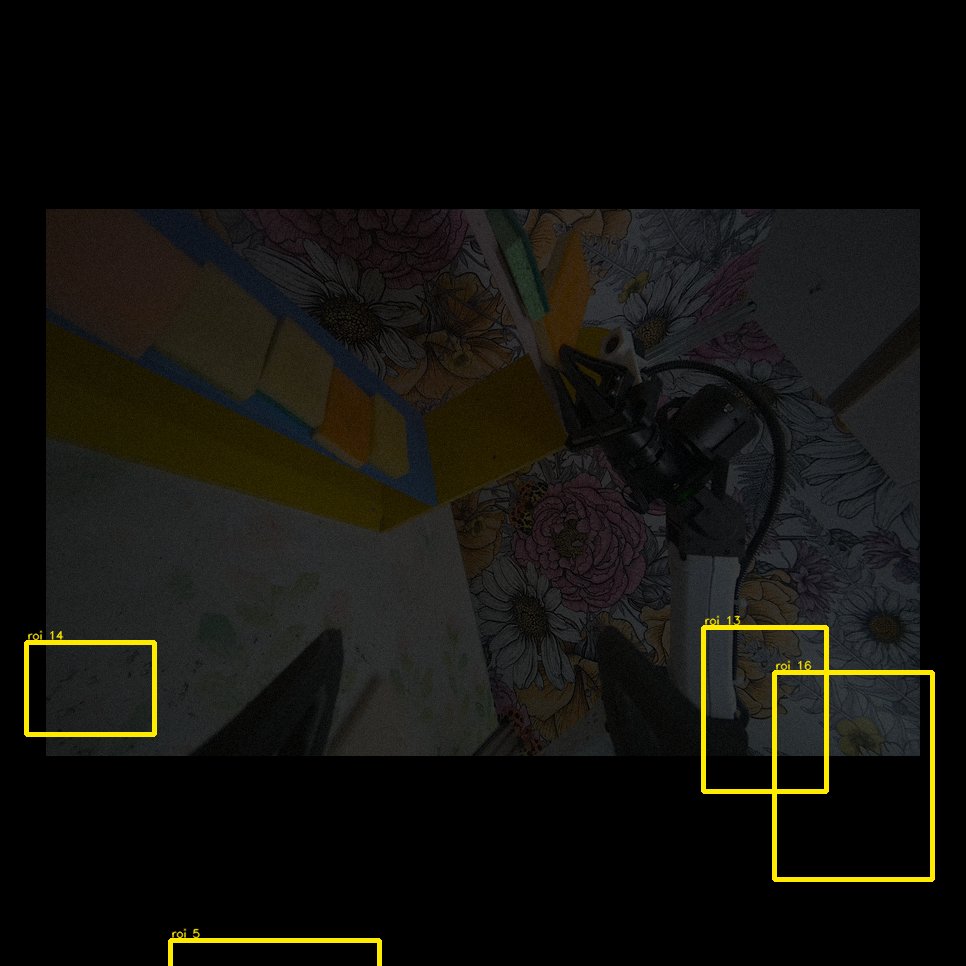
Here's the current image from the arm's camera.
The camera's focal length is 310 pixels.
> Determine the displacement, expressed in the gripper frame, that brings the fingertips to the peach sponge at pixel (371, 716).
135 mm left; 385 mm down; 180 mm forward
